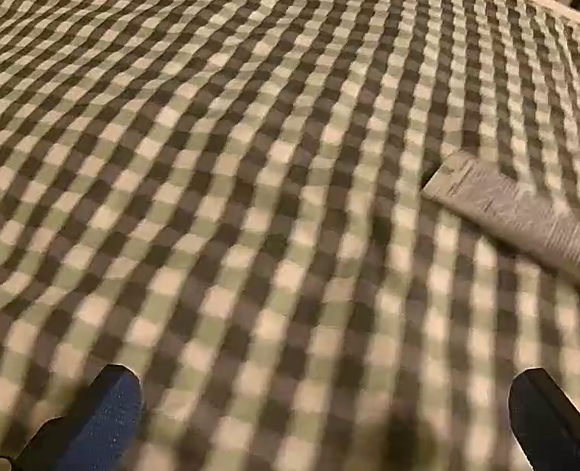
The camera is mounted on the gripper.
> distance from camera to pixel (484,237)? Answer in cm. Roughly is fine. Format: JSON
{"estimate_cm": 18}
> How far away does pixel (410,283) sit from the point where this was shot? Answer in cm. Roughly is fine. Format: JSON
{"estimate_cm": 17}
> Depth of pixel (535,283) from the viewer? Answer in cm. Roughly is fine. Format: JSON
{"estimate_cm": 17}
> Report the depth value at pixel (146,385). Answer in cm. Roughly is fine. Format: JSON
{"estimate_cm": 13}
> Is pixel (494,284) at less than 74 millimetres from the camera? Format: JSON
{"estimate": false}
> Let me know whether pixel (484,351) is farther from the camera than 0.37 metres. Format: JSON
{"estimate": false}
